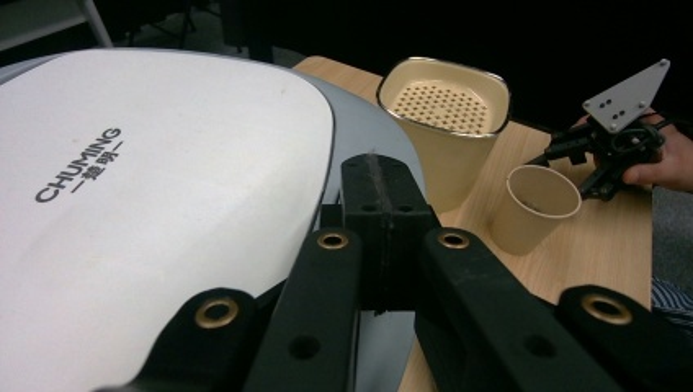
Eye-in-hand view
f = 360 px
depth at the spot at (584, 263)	40.4 centimetres
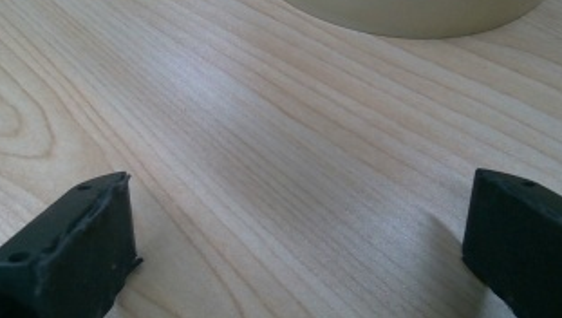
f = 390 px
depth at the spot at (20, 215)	10.2 centimetres
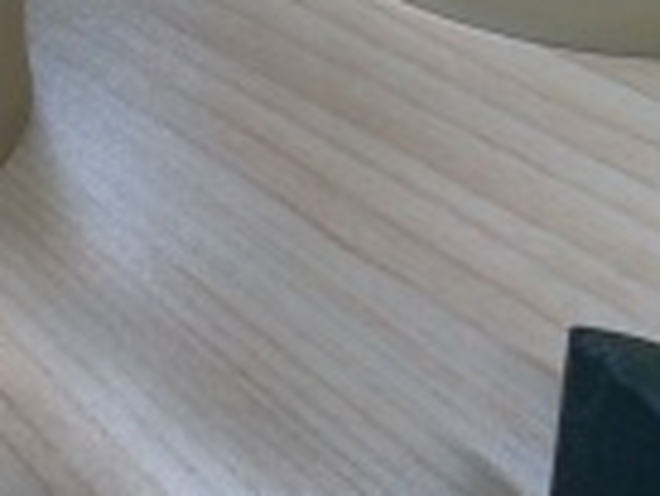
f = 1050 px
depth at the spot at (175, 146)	13.5 centimetres
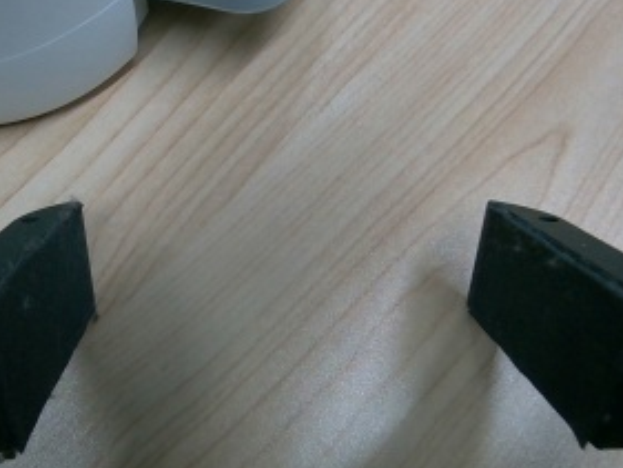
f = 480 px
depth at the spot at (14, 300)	6.3 centimetres
